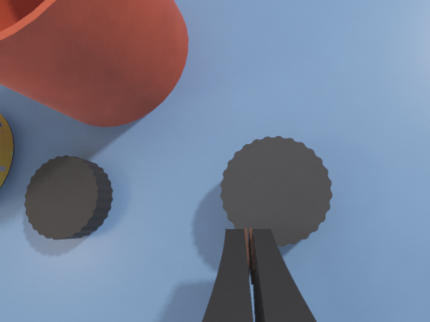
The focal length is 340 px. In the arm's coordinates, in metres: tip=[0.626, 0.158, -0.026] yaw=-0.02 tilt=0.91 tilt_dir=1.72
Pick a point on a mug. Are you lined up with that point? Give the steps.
Mug: pixel (76, 35)
Going straight down, the gripper lands at: (250, 234)
Gap right in the image ≈ -0.052 m
Gap up in the image ≈ 0.068 m
Image right, in the arm's axes = (cos(yaw), sin(yaw)) = (cos(-0.02), sin(-0.02)) = (1.000, -0.020)
Image up, in the arm's axes = (-sin(yaw), cos(yaw)) = (0.020, 1.000)
Move = gap right × image right + gap up × image up = -0.052 × (1.000, -0.020) + 0.068 × (0.020, 1.000) = (-0.051, 0.069) m
Goal = tip + move = (0.626, 0.158) + (-0.051, 0.069) = (0.575, 0.227) m
Length of the move = √((-0.051)² + 0.069²) = 0.086 m
Lined up (within 0.02 m)? 0.086 ≥ 0.02, so no
